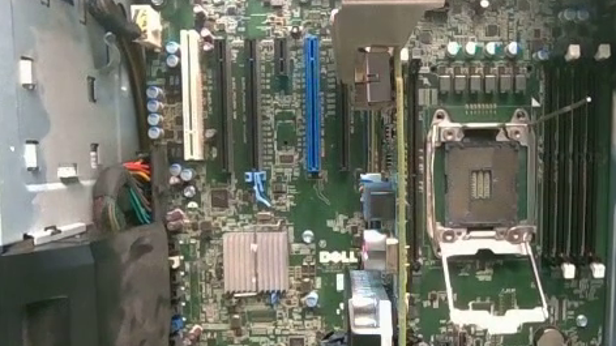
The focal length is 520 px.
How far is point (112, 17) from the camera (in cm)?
29.0
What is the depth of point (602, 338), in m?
0.368
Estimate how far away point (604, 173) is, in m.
0.358
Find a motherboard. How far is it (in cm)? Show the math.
Location: (281, 200)
Edges: (169, 164), (605, 157)
Span in the image = √((605 - 169)² + (164 - 157)²) = 436 px
Real span ≈ 30.3 cm
Depth = focal length · real span / span in the image = 520 · 30.3 / 436 = 36.1 cm
